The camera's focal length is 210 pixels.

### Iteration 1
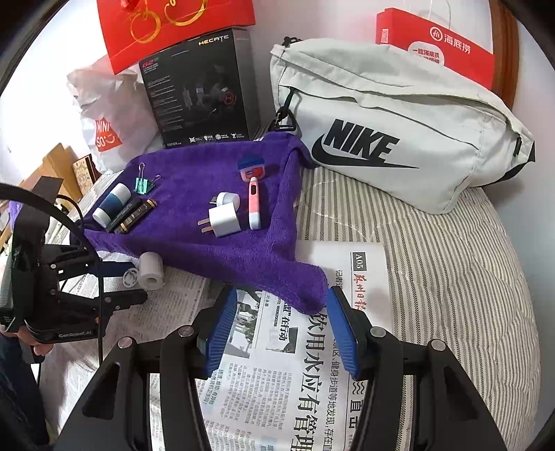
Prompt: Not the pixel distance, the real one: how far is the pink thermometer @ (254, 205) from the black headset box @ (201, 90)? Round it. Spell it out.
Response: twenty-seven centimetres


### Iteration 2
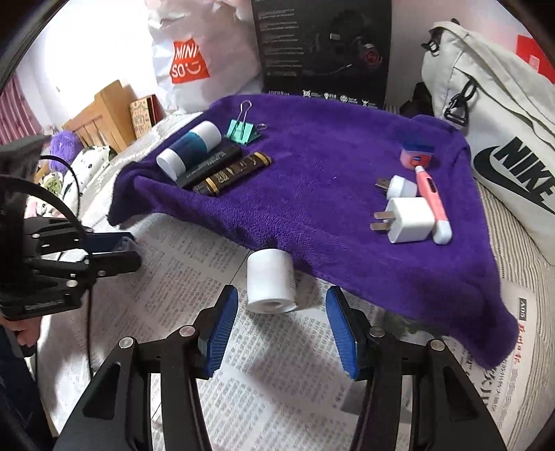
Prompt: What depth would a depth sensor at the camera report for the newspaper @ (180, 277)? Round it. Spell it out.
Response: fifteen centimetres

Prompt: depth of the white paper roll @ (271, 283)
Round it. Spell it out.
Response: eleven centimetres

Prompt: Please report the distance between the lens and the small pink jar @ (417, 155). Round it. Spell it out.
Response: seventeen centimetres

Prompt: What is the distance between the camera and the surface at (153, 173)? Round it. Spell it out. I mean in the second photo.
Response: twenty centimetres

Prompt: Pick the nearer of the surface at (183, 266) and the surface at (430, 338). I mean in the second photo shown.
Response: the surface at (430, 338)

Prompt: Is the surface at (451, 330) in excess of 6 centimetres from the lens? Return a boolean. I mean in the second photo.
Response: true

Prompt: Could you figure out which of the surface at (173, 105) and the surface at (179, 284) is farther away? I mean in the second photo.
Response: the surface at (173, 105)

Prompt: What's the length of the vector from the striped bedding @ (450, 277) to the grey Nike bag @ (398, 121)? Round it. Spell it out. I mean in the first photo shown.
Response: eighteen centimetres

